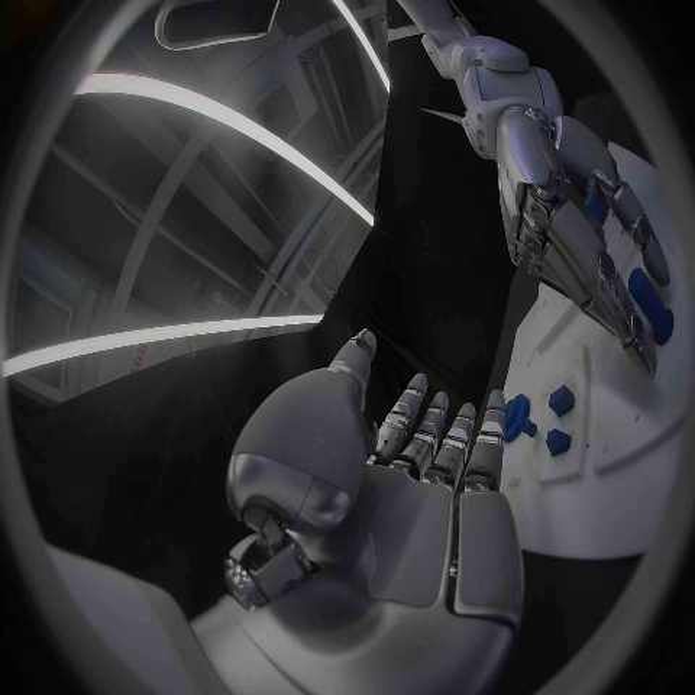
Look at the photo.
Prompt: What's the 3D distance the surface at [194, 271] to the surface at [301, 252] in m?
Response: 1.35 meters

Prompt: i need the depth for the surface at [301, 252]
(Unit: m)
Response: 2.40 meters

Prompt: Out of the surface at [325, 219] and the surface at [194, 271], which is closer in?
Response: The surface at [194, 271]

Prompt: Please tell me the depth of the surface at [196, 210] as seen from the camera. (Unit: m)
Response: 1.45 meters

